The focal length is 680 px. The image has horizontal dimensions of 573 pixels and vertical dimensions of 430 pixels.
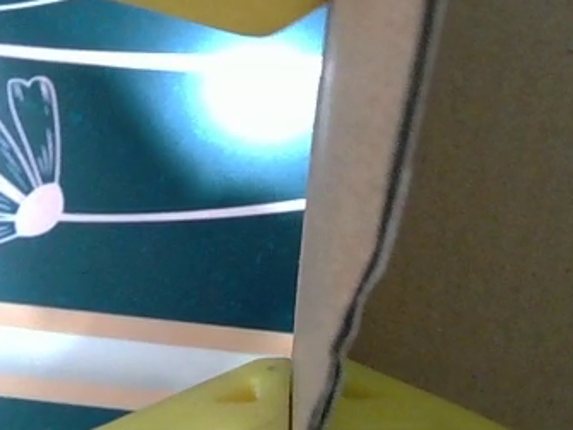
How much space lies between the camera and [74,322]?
333mm

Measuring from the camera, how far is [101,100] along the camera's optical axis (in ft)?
1.148

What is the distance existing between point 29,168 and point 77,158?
0.025 metres

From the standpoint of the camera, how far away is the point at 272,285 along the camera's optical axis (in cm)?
34.0

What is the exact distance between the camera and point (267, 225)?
0.345 metres

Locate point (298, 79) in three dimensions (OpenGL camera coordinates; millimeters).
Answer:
(6, 72, -357)

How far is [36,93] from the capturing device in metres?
0.349

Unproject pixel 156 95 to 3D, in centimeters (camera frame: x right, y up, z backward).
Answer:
(-6.9, 6.3, -35.2)

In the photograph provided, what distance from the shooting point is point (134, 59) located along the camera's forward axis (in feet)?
1.162

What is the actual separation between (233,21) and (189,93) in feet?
0.940

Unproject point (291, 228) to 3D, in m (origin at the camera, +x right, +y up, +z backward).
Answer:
(0.002, -0.006, -0.345)

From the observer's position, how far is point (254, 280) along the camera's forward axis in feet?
1.117

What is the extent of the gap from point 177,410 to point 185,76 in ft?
0.969

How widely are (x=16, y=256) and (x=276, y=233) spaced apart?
5.10 inches

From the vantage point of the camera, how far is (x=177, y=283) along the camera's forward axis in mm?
338

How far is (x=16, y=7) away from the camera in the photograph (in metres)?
0.355

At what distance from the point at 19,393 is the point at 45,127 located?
0.130m

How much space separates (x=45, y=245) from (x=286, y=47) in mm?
162
